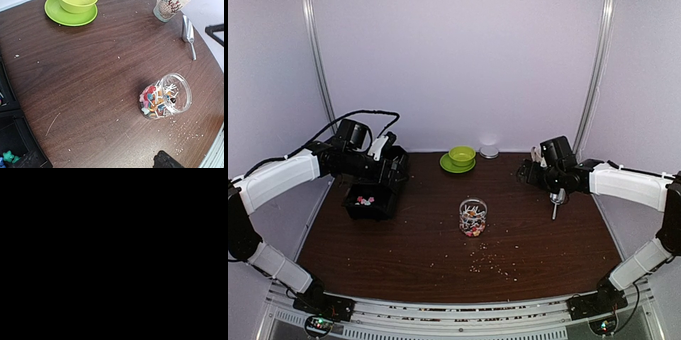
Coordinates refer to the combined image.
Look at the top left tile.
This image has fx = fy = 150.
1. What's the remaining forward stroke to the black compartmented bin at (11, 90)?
It's 154 millimetres.
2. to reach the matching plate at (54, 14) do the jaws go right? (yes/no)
No
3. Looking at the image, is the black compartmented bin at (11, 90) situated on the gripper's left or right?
Left, that's it.
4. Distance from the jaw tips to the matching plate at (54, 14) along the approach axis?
343 millimetres forward.
